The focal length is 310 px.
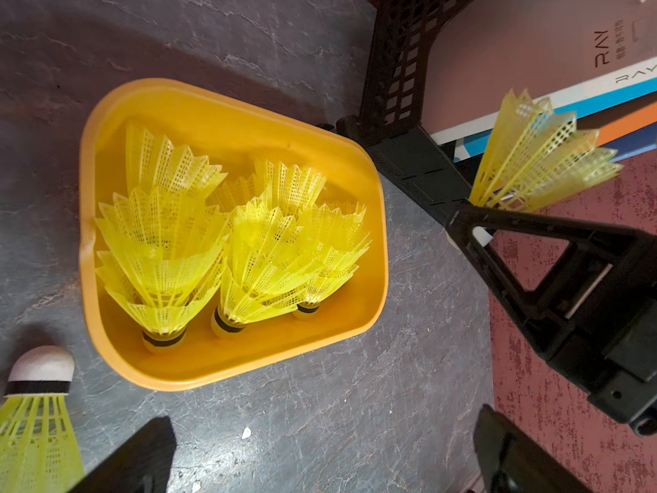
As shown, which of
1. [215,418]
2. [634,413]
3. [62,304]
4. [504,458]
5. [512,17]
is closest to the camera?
[504,458]

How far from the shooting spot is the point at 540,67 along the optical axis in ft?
0.95

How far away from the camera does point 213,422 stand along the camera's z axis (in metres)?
0.25

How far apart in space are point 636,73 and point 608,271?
0.671ft

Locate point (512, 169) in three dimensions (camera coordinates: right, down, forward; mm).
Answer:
(96, -37, 166)

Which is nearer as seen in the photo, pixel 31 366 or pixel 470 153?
pixel 31 366

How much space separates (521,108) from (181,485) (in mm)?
316

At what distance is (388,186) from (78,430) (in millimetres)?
395

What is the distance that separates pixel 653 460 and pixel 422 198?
0.61 metres

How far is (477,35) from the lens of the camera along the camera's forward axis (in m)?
0.35

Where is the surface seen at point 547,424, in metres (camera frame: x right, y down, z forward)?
(0.464, 0.354, 0.668)

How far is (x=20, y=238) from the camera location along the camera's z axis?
17.7 centimetres

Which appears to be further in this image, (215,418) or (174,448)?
(215,418)

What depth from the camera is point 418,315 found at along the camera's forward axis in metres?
0.48

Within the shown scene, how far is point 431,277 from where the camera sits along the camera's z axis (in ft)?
1.71

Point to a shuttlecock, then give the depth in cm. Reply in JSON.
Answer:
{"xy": [532, 153], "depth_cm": 16.0}

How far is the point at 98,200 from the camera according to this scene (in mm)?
155

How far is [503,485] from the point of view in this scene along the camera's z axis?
0.08m

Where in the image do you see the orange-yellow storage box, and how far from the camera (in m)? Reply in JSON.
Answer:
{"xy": [220, 103], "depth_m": 0.199}
